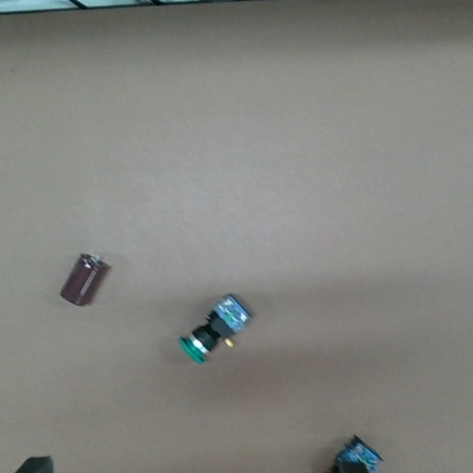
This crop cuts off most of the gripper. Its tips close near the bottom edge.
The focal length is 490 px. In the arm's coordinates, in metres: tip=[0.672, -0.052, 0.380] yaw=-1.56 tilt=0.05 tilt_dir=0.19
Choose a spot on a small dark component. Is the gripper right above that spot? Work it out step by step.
Small dark component: at (88, 272)
Where the gripper would land: (222, 326)
Gap right in the image ≈ -0.141 m
Gap up in the image ≈ 0.060 m
Image right, in the arm's axes = (cos(yaw), sin(yaw)) = (cos(-1.56), sin(-1.56)) = (0.011, -1.000)
Image up, in the arm's axes = (-sin(yaw), cos(yaw)) = (1.000, 0.011)
Move = gap right * image right + gap up * image up = -0.141 * (0.011, -1.000) + 0.060 * (1.000, 0.011) = (0.058, 0.142) m
Goal = tip + move = (0.672, -0.052) + (0.058, 0.142) = (0.730, 0.090) m
Length of the move = sqrt(0.058^2 + 0.142^2) = 0.153 m
Lined up (within 0.02 m)? 0.153 >= 0.02, so no
